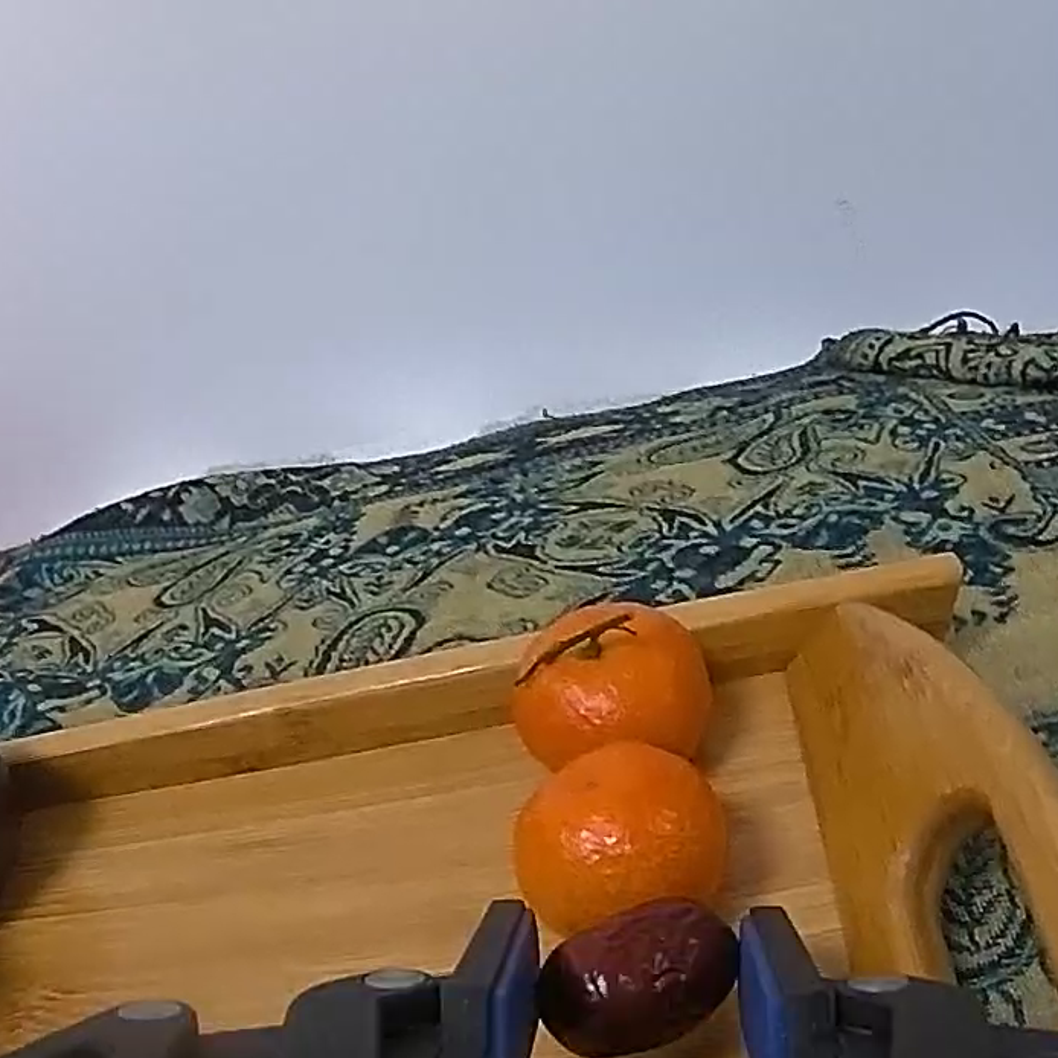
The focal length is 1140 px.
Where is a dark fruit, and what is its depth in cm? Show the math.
Location: (639, 977)
Edges: (611, 919), (667, 1043)
Size in the image = sqrt((667 - 611)**2 + (1043 - 919)**2) = 136 px
Actual size ~ 1.7 cm
Depth = focal length * actual size / size in the image = 1140 * 1.7 / 136 = 14.2 cm
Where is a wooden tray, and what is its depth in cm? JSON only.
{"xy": [215, 854], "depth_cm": 23.9}
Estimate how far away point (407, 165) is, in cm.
52.9
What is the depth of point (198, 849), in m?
0.242
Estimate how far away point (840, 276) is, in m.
0.556
